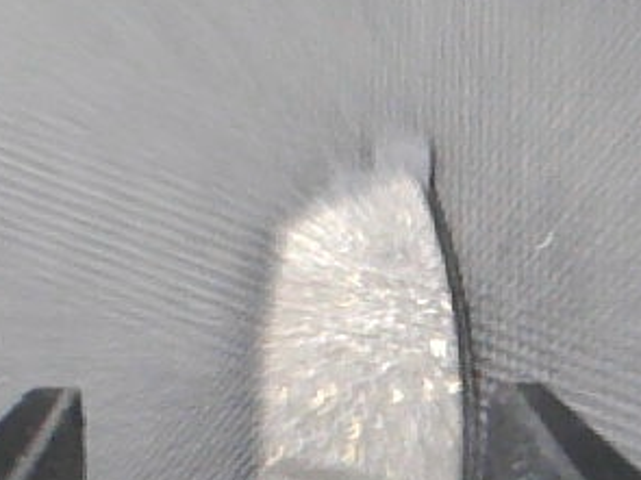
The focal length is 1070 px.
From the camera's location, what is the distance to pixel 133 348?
21.4 centimetres

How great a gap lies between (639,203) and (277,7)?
0.080m

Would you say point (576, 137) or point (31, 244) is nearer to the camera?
point (576, 137)

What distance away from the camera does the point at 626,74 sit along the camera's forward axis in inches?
7.81

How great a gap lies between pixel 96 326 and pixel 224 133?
0.154 feet

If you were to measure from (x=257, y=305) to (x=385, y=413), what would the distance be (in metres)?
0.032

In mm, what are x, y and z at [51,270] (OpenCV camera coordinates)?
(-55, 6, 220)

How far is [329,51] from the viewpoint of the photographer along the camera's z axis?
0.694 feet

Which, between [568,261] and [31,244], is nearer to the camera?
[568,261]

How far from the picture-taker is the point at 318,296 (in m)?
0.206

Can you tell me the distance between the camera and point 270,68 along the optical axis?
0.214 meters

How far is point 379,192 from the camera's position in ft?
0.676

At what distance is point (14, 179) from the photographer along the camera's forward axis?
223 millimetres

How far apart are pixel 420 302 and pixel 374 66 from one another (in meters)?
0.047

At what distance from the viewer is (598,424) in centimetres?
19.3

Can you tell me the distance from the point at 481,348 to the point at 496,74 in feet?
0.169

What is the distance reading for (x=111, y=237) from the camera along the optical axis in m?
0.218

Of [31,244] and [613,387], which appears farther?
[31,244]

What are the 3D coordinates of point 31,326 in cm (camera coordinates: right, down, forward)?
(-5.9, 1.8, 21.9)

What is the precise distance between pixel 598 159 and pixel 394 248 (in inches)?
1.60

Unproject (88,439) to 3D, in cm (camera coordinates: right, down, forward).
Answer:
(-4.6, 4.0, 21.4)
